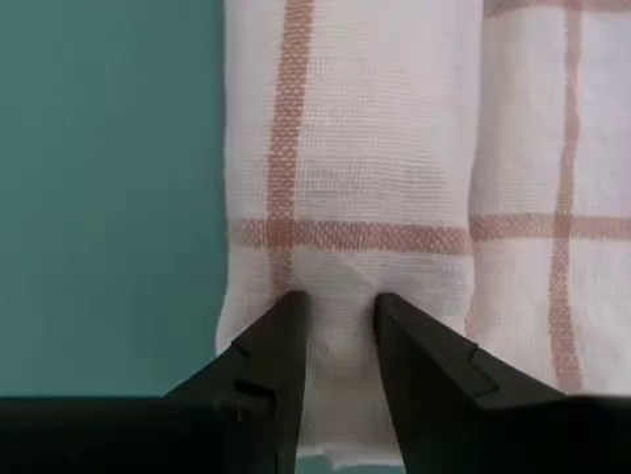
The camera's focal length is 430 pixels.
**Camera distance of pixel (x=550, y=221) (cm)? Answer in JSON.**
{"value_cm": 12.3}

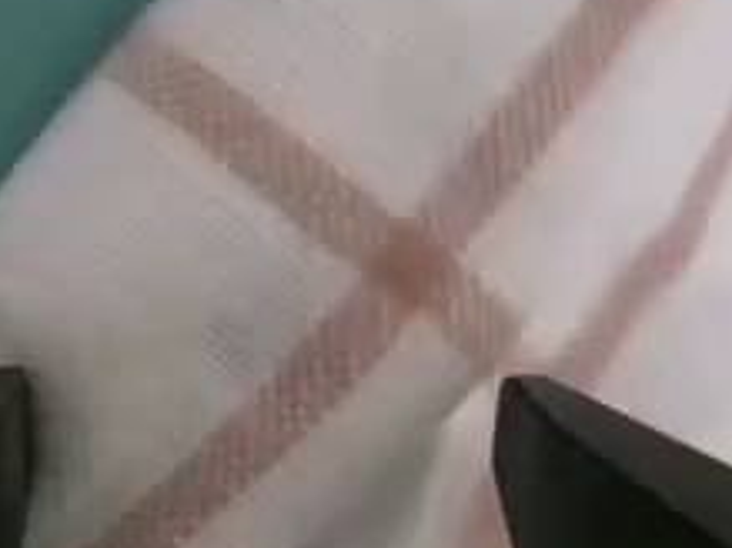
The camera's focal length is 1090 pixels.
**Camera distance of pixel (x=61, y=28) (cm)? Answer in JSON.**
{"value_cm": 12.6}

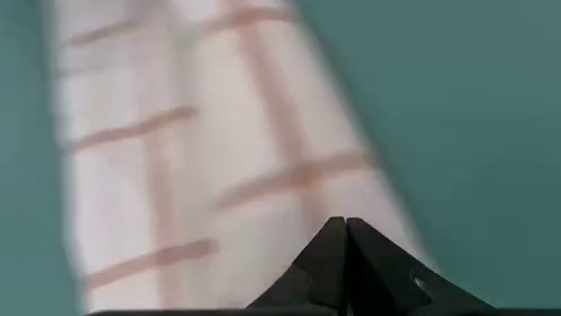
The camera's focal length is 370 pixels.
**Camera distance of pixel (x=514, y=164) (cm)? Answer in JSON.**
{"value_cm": 13.8}

